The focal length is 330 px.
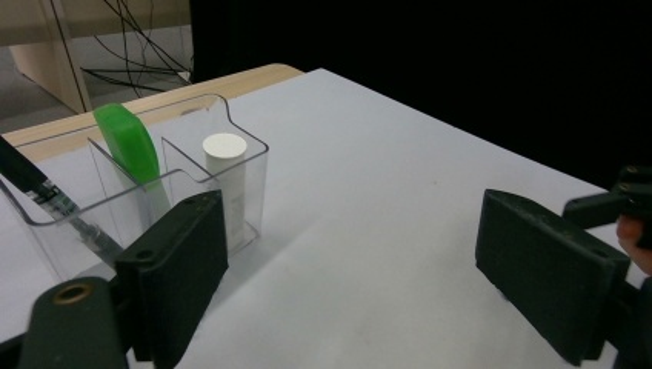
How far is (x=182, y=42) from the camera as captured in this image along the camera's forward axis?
2.081 m

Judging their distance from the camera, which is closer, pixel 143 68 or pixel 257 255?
pixel 257 255

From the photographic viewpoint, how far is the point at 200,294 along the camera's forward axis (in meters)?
0.081

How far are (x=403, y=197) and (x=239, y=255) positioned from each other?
17.8 cm

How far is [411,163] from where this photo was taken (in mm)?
401

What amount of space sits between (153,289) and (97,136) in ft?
0.530

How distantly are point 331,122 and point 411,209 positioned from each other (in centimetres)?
17.5

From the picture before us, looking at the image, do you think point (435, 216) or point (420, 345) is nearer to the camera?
point (420, 345)

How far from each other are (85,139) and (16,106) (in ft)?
6.174

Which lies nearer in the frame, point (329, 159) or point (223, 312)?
point (223, 312)

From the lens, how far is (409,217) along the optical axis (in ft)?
1.066

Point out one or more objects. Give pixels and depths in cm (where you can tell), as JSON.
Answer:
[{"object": "tube", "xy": [228, 185]}, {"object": "organizer", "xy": [228, 125], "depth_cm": 23.9}]

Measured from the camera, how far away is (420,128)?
0.476m

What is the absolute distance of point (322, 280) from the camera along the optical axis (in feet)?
0.827

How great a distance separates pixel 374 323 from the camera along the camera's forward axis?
9.14 inches

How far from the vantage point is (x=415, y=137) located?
453mm

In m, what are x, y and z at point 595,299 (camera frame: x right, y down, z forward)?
(0.052, 0.022, 0.063)

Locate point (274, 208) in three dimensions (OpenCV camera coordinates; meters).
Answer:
(-0.047, 0.021, 0.304)
